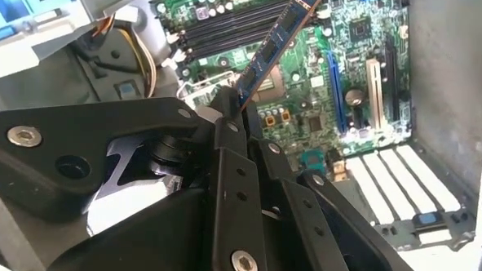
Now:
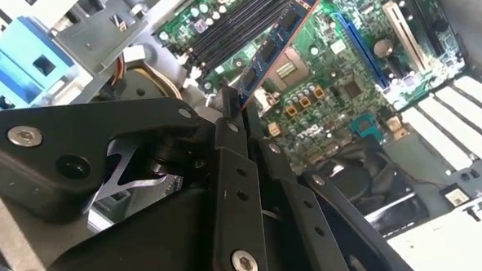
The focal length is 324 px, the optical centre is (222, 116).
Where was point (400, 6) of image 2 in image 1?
[381, 67]
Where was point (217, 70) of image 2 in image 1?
[200, 61]
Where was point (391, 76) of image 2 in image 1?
[351, 124]
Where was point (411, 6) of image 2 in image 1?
[388, 70]
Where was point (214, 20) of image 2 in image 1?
[217, 13]
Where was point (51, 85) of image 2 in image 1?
[42, 12]
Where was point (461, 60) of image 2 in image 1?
[408, 131]
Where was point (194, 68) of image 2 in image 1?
[179, 51]
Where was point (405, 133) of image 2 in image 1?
[346, 178]
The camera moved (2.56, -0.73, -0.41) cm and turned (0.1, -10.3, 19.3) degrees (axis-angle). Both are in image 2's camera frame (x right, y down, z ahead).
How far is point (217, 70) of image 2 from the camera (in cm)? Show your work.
Same point in image 1: (200, 61)
Lens distortion: small
With the camera's turn undone = (200, 61) rotated by (-0.1, 10.3, -19.3) degrees = (240, 62)
Shift in x = 240 - 217 = 23 px
Pixels from centre = 240 - 222 = 18 px
Depth = (focal length * move right - pixels from centre * move ahead) / shift = (324 * 2.56 - 18 * (-0.41)) / 23 = (829.44 - (-7.38)) / 23 = 836.82 / 23 = 36.4 cm
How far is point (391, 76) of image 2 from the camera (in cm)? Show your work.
Same point in image 1: (351, 124)
Lens distortion: small
With the camera's turn undone = (351, 124) rotated by (-0.1, 10.3, -19.3) degrees = (418, 68)
Shift in x = 418 - 391 = 27 px
Pixels from centre = 418 - 222 = 196 px
Depth = (focal length * move right - pixels from centre * move ahead) / shift = (324 * 2.56 - 196 * (-0.41)) / 27 = (829.44 - (-80.36)) / 27 = 909.8 / 27 = 33.7 cm
